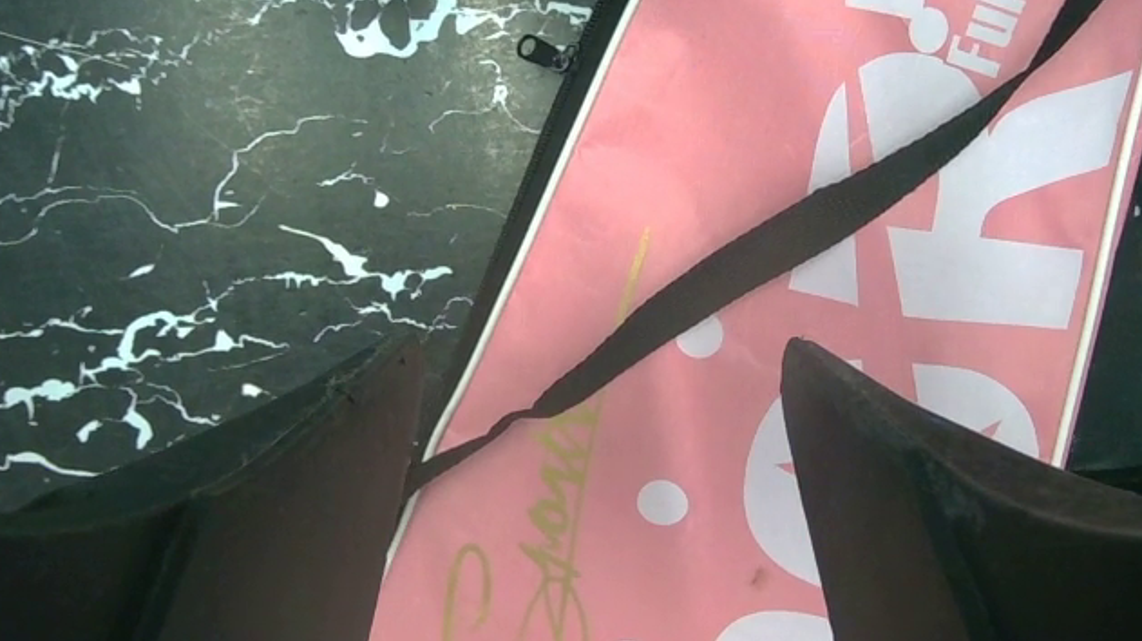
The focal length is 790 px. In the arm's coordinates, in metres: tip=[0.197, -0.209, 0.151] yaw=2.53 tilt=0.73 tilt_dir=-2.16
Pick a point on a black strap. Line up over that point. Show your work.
Black strap: pixel (800, 227)
Going straight down, the gripper lands at: (612, 265)
Error right in the image ≈ 0.058 m
Error up in the image ≈ 0.014 m
Image right, in the arm's axes = (cos(yaw), sin(yaw)) = (cos(2.53), sin(2.53)) = (-0.819, 0.574)
Image up, in the arm's axes = (-sin(yaw), cos(yaw)) = (-0.574, -0.819)
Move = error right × image right + error up × image up = 0.058 × (-0.819, 0.574) + 0.014 × (-0.574, -0.819) = (-0.056, 0.022) m
Goal = tip + move = (0.197, -0.209) + (-0.056, 0.022) = (0.141, -0.187) m
Distance to move = √((-0.056)² + 0.022²) = 0.060 m
Already lined up (within 0.02 m)? 0.060 ≥ 0.02, so no
